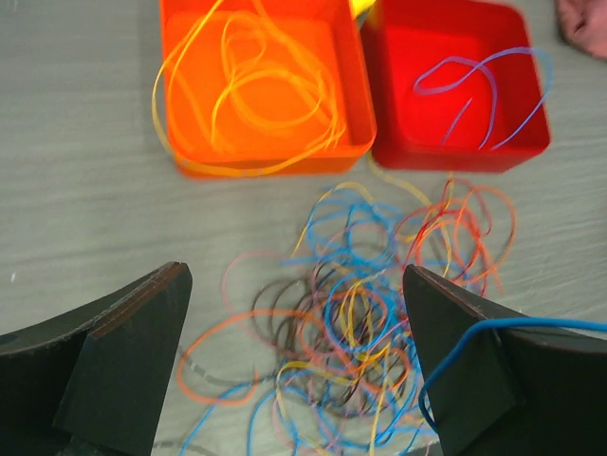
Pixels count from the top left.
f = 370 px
What's the depth to the spot at pixel (216, 253)?

34.1 centimetres

Of the two, the spot at pixel (400, 373) and the spot at pixel (401, 18), which one is farther back?

the spot at pixel (401, 18)

How far away from the viewer does the spot at pixel (383, 398) sit?

34.7 centimetres

Measure how far the spot at pixel (516, 274) and the spot at pixel (216, 253) are from each other.

32.8 centimetres

Of the two, the spot at pixel (470, 332) and the spot at pixel (516, 274), which is closest to the camera?

the spot at pixel (470, 332)

If you stretched a string from the spot at pixel (470, 332) straight to the spot at pixel (383, 398), how long would it be?

29.0 centimetres

Please give distance of the spot at pixel (24, 180) from the spot at pixel (400, 373).

38.0 centimetres

How far into the scene is the spot at pixel (24, 180), counting from the camera?

31.5 centimetres

